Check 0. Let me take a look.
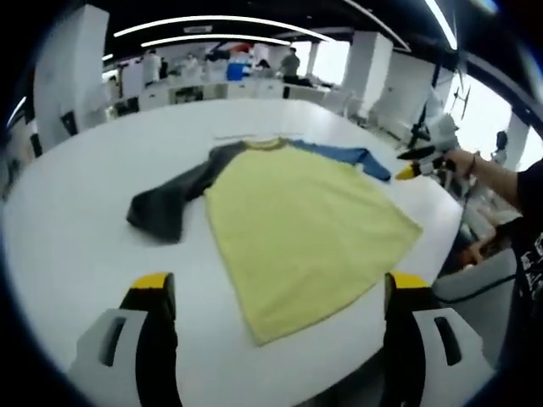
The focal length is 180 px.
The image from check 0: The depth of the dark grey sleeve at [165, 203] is twenty-five centimetres.
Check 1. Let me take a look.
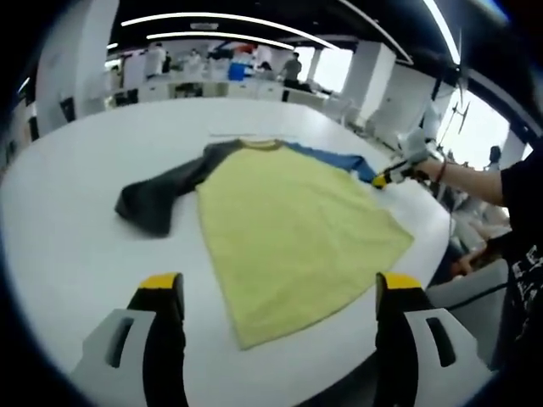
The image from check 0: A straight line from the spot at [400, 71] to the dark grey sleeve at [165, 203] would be five hundred fifty-eight centimetres long.
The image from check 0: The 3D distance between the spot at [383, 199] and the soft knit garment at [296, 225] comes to twenty-three centimetres.
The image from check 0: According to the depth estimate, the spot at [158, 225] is twenty-one centimetres from the camera.
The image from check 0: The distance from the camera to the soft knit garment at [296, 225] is twenty-seven centimetres.
